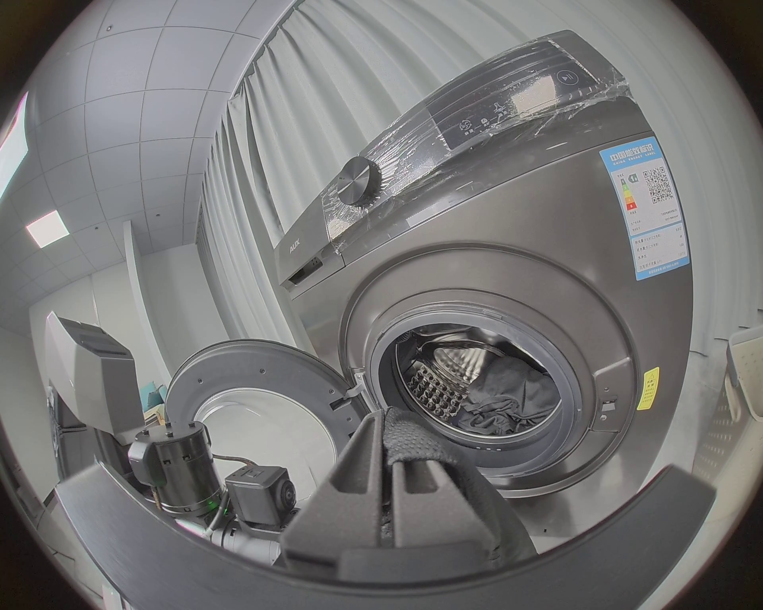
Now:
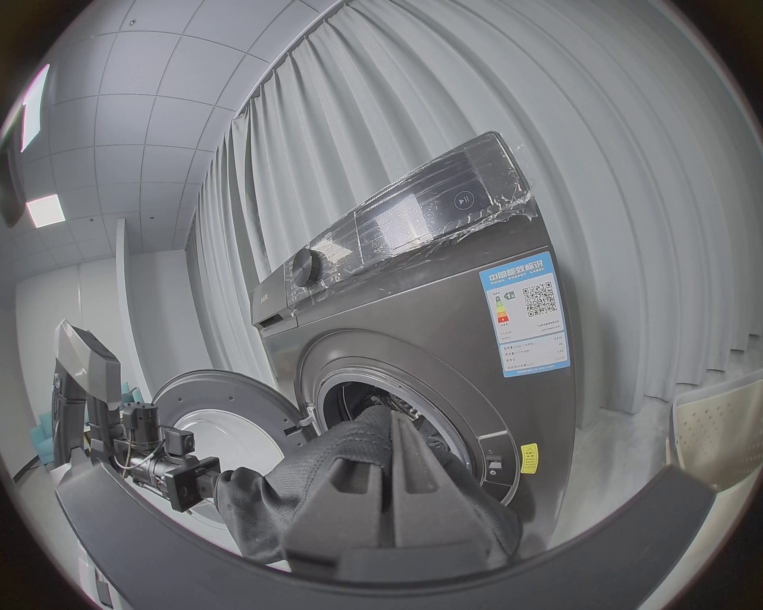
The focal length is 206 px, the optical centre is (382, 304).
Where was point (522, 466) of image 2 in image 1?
[640, 400]
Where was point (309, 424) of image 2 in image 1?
[358, 395]
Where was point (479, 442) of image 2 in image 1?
[594, 379]
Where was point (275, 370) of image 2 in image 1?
[311, 335]
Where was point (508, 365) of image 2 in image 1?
[639, 264]
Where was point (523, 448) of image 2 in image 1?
[646, 376]
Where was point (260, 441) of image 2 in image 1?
[300, 419]
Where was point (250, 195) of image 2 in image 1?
[257, 169]
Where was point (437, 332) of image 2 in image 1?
[558, 230]
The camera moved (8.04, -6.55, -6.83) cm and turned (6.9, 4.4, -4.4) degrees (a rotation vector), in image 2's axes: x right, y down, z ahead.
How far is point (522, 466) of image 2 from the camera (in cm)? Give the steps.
In image 1: (640, 400)
Lens distortion: too large to triangulate
Depth ≈ 18.3 cm
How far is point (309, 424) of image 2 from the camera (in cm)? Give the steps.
In image 1: (358, 395)
Lens distortion: too large to triangulate
Depth ≈ 43.0 cm
